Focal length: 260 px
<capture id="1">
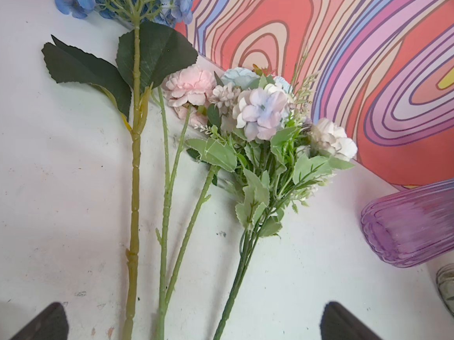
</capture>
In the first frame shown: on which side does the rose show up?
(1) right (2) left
1

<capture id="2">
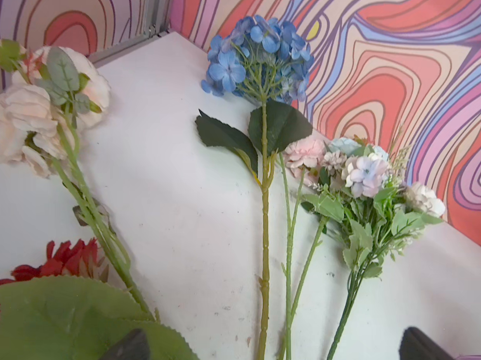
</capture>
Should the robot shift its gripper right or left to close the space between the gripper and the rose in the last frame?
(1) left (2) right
1

